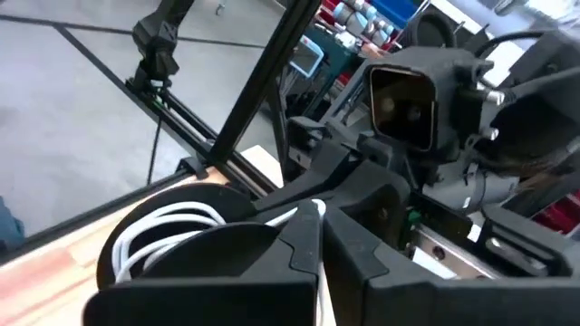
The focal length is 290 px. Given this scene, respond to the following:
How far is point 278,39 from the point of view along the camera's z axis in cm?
48.2

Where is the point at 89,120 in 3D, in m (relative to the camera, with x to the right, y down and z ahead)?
(-1.076, -0.233, 1.549)

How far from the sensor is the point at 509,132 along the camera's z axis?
171mm

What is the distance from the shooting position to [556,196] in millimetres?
3368

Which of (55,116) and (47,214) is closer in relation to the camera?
(47,214)

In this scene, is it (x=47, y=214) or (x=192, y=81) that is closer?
(x=47, y=214)

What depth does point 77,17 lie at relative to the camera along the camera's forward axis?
220.9 cm

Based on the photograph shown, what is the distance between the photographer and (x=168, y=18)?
23.40 inches

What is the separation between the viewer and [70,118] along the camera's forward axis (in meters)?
1.494

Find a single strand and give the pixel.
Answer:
[319,206]

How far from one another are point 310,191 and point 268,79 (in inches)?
15.63

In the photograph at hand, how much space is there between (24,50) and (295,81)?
69.13 inches

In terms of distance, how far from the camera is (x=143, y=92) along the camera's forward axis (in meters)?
0.646

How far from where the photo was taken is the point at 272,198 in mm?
145

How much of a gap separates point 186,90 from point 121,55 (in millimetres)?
507

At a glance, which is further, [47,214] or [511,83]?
[47,214]

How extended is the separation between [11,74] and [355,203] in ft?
6.736

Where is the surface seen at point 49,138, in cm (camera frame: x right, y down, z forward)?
(-112.4, -12.3, 135.0)
